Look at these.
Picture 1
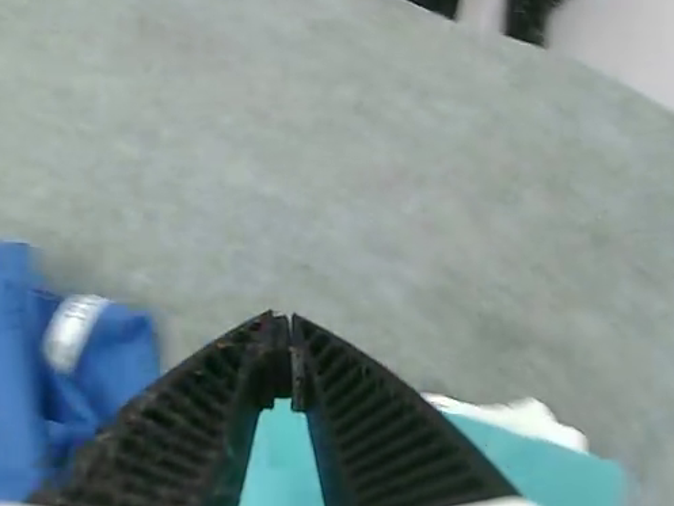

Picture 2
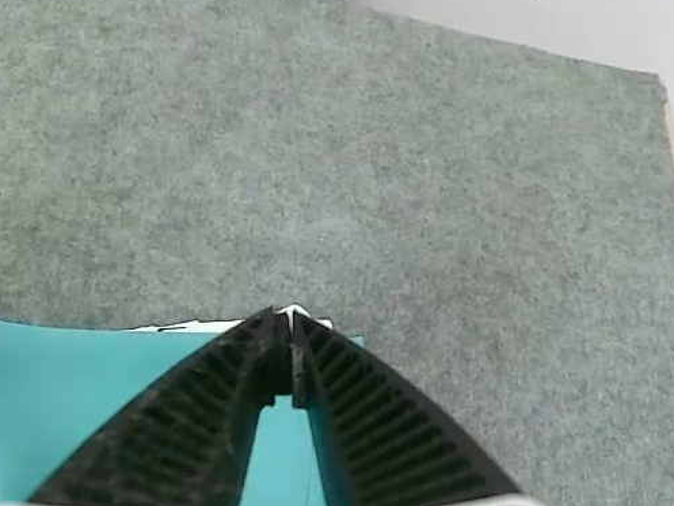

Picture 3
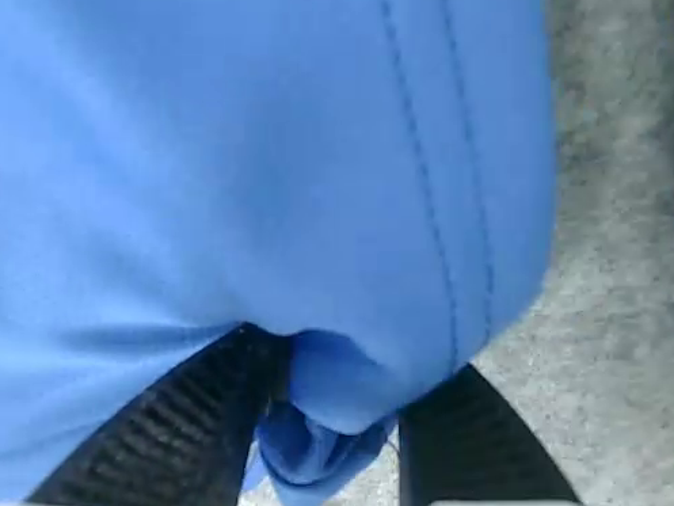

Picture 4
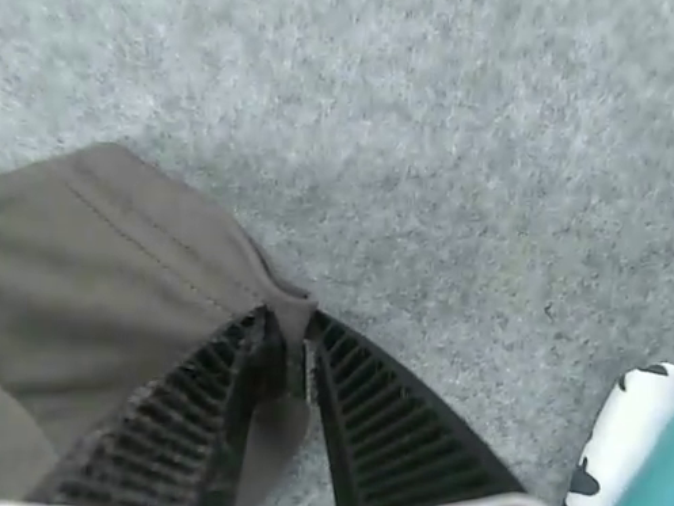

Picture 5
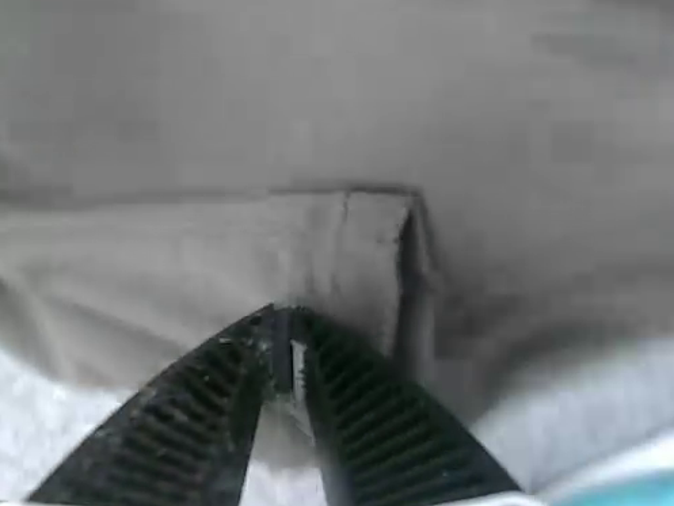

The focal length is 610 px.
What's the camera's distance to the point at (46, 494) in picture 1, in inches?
3.2
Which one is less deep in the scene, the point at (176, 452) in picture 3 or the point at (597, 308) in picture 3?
point at (176, 452) in picture 3
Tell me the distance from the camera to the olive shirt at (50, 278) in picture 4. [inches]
6.5
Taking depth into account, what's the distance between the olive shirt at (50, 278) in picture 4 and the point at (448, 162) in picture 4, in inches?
4.5
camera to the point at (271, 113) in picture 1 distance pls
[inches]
12.0
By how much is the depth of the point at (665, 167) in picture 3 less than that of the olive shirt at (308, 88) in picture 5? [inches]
1.0
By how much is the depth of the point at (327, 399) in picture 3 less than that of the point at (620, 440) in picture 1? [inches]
8.1
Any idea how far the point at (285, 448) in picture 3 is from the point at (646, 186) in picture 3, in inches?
3.2
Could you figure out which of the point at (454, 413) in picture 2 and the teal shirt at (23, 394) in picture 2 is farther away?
point at (454, 413) in picture 2
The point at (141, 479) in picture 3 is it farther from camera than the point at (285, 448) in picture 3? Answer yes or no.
No.
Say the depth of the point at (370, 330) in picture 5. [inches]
5.9
